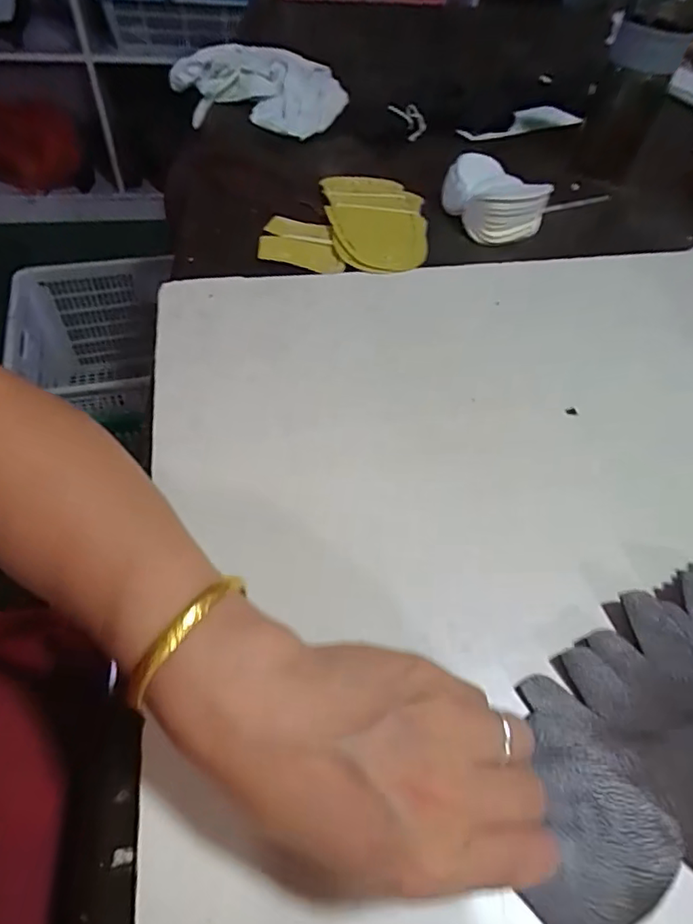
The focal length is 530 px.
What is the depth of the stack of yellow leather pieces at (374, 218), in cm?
54.6
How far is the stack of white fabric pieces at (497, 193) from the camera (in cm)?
56.5
